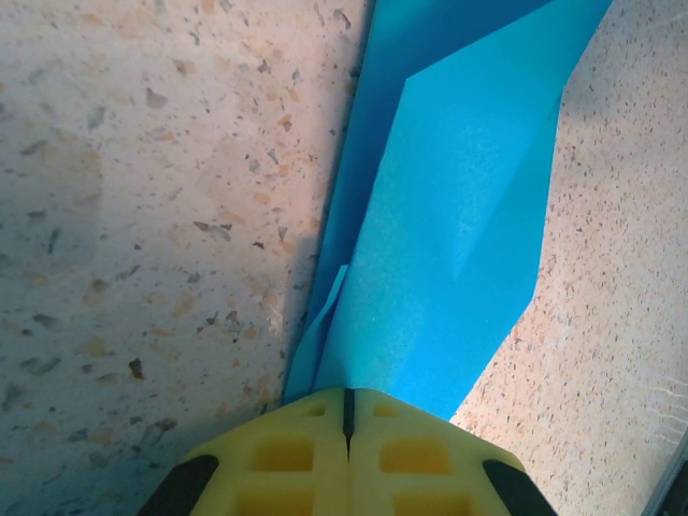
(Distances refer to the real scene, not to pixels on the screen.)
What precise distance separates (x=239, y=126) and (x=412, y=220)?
0.040 m

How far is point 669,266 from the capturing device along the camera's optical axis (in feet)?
0.871

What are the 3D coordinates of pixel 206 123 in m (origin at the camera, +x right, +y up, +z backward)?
(-0.023, 0.023, -0.071)

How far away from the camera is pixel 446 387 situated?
11.4cm

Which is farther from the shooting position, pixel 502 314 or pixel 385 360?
pixel 502 314

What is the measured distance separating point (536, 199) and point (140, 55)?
115mm

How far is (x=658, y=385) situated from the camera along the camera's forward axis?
0.278 m

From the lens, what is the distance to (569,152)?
15.7 cm

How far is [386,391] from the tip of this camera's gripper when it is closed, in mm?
11

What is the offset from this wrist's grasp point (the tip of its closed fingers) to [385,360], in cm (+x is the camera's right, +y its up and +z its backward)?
(0.8, 1.0, -0.3)

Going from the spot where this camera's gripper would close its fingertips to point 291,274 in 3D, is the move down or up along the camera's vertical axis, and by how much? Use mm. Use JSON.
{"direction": "up", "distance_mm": 31}

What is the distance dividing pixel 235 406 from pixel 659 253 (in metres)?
0.271

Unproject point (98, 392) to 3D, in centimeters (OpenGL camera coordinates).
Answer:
(-3.8, -2.1, -6.4)

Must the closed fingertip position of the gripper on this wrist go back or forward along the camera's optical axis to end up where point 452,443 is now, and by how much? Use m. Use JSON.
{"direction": "back", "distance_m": 0.026}

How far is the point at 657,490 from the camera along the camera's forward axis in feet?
1.000

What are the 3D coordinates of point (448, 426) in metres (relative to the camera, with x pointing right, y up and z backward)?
(0.018, -0.029, -0.072)

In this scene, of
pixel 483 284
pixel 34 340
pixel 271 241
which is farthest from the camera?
pixel 483 284

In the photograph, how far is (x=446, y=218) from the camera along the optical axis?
9.7 cm

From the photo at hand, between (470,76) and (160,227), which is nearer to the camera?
(160,227)

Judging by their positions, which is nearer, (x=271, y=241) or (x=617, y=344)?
(x=271, y=241)

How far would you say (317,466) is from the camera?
6.1 centimetres

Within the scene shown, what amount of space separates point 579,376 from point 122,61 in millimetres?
206

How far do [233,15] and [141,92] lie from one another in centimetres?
2.2

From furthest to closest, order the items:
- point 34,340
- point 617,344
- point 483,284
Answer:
1. point 617,344
2. point 483,284
3. point 34,340

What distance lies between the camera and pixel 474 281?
11.3 centimetres

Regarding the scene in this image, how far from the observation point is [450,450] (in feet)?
0.212
